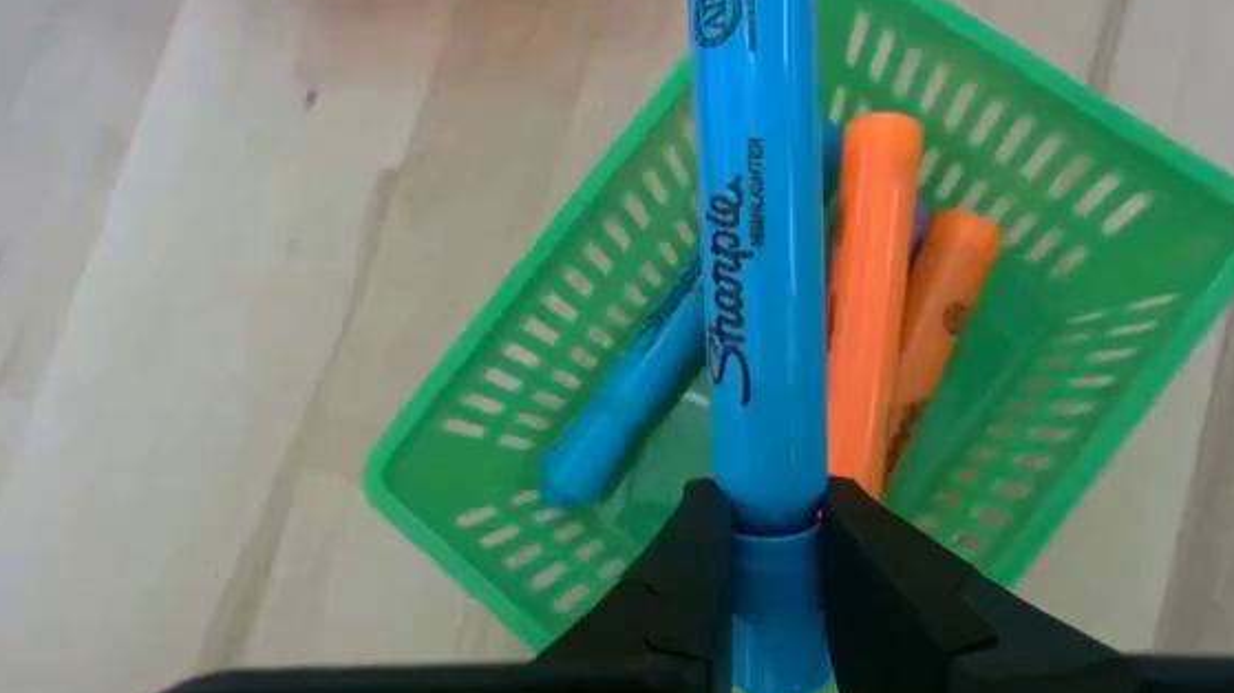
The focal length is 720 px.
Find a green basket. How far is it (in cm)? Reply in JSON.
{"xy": [1133, 228], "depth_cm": 15.7}
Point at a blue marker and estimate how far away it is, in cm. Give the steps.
Pixel: (647, 374)
Opposite edges: (609, 372), (656, 409)
Size in the image = √((656 − 609)² + (409 − 372)²) = 60 px
True size ≈ 1.6 cm
Depth = focal length × true size ÷ size in the image = 720 × 1.6 ÷ 60 = 19.2 cm
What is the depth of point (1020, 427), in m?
0.179
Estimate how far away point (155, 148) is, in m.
0.229
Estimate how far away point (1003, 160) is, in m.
0.167
